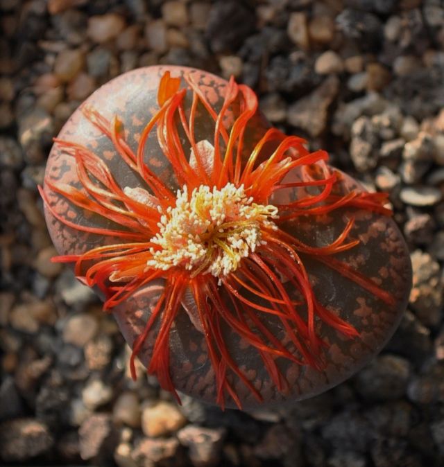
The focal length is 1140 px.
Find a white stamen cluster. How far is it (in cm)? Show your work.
Location: (210, 230)
Endpoints: (152, 251), (275, 208)
Size in pixels = √((275 − 152)² + (251 − 208)²) = 130 px
True size ≈ 1.0 cm
Depth = focal length × true size ÷ size in pixels = 1140 × 1.0 ÷ 130 = 8.8 cm
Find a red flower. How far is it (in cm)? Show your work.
Location: (215, 233)
Endpoints: (84, 113), (356, 335)
Size in pixels = √((356 − 84)² + (335 − 113)²) = 351 px
True size ≈ 2.9 cm
Depth = focal length × true size ÷ size in pixels = 1140 × 2.9 ÷ 351 = 9.4 cm
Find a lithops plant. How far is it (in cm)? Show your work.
Location: (221, 240)
Endpoints: (71, 118), (368, 359)
Size in pixels = √((368 − 71)² + (359 − 118)²) = 382 px
True size ≈ 3.2 cm
Depth = focal length × true size ÷ size in pixels = 1140 × 3.2 ÷ 382 = 9.5 cm
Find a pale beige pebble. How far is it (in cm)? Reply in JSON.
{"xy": [161, 419], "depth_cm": 11.3}
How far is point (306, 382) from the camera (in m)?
0.096
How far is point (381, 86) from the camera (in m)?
0.115
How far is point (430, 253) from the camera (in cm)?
11.2
